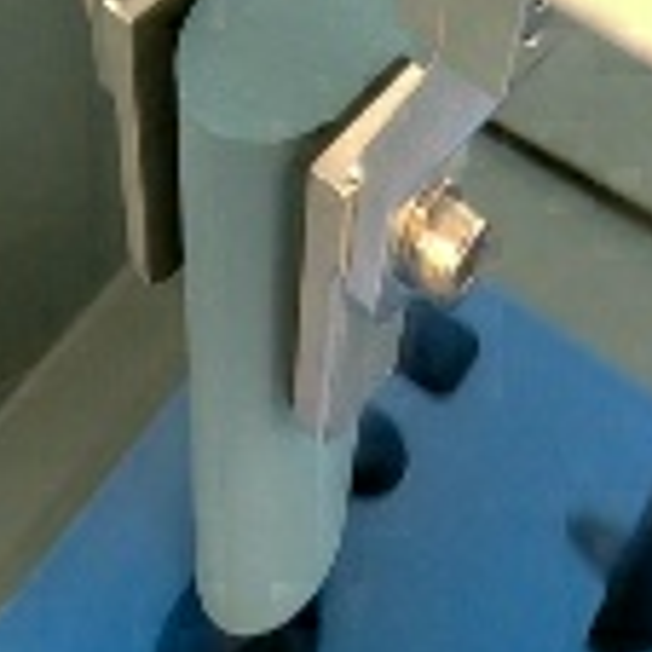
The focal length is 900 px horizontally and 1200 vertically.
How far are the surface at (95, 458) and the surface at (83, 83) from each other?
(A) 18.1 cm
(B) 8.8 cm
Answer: B
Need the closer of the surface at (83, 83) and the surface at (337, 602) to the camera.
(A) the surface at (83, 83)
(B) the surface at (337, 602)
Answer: B
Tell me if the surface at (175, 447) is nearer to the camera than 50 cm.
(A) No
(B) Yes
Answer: B
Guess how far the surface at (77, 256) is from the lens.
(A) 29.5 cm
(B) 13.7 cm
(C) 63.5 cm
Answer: A
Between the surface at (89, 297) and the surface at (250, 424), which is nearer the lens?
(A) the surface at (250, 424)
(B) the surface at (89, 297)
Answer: A
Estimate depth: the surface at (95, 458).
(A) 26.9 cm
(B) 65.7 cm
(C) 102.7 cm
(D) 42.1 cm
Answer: A
